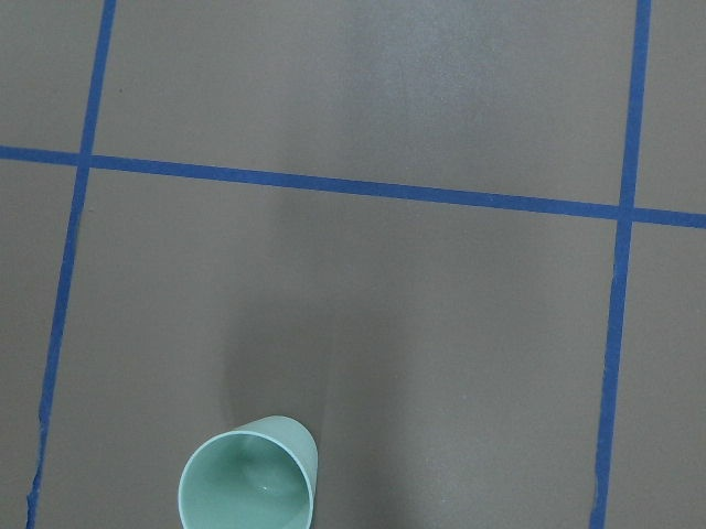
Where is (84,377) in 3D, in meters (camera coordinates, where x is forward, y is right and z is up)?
(0.381, -0.202, -0.086)

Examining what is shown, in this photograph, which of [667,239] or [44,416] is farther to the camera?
[44,416]

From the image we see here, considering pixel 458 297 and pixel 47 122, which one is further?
pixel 47 122

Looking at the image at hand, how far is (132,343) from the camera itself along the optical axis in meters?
0.380

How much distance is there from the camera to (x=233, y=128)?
15.10 inches

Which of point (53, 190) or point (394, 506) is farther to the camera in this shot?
point (53, 190)

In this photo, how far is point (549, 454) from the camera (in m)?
0.351

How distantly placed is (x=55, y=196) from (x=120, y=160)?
58 mm

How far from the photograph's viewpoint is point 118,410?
377 millimetres

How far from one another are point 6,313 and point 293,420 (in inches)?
9.37

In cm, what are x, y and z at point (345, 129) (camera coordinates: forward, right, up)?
(37.7, -0.5, 9.9)

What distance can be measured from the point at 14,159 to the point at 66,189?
0.050 m

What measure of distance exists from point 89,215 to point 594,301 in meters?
0.376

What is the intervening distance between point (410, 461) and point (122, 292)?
9.65 inches

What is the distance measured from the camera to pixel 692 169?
13.96 inches

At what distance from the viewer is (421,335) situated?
0.363m

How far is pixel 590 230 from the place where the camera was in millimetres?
358

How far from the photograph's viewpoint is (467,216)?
36.6 cm

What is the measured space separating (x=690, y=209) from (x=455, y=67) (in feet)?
0.633

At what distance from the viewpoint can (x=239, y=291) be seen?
376 mm

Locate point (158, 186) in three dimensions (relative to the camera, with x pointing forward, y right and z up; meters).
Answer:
(0.386, -0.148, 0.058)
